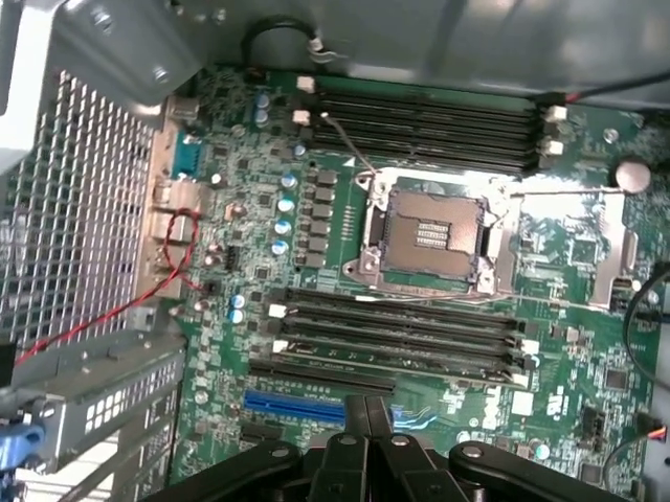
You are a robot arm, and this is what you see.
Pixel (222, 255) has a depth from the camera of 26.1 centimeters.
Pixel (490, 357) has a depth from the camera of 24.7 centimeters.
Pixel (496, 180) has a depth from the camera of 25.1 centimeters.
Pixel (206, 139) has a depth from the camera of 26.4 centimeters.
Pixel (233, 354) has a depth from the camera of 26.1 centimeters.
